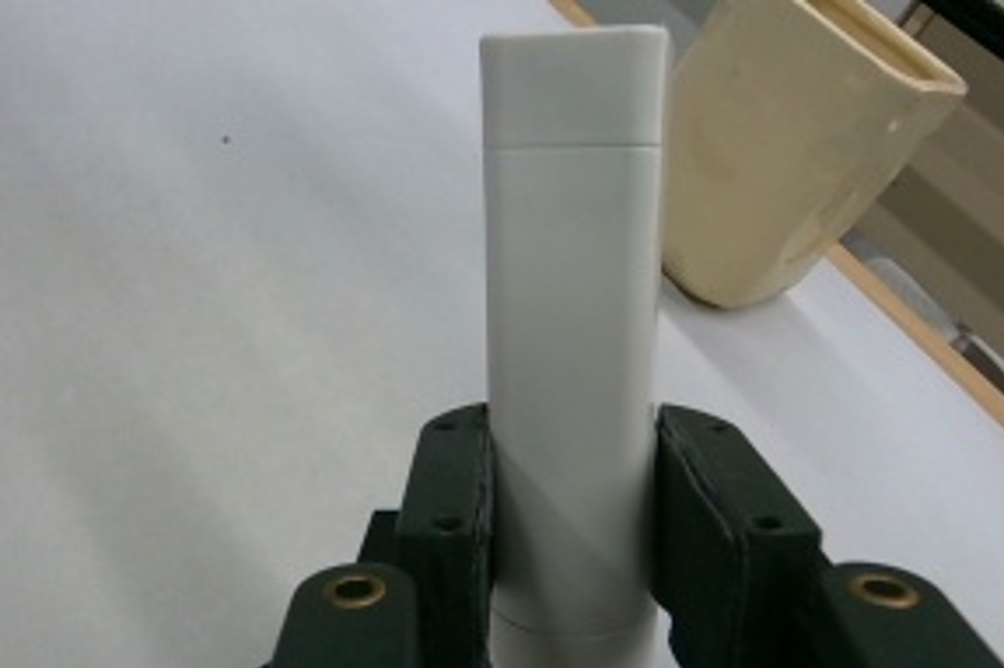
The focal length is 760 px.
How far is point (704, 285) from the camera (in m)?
0.305
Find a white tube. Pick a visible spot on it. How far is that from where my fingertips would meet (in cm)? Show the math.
Where the fingertips would meet: pixel (569, 463), depth ≈ 11.2 cm
White tube: pixel (568, 351), depth ≈ 8.4 cm
Forward = object depth - fingertip depth = 8.4 - 11.2 = -2.8 cm
Right of the fingertips ≈ -0.2 cm
Down from the fingertips ≈ -1.4 cm
Total distance = √(forward² + right² + down²) = √((-2.8)² + (-0.2)² + (-1.4)²) = 3.1 cm
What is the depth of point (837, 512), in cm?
26.5
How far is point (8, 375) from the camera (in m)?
0.167
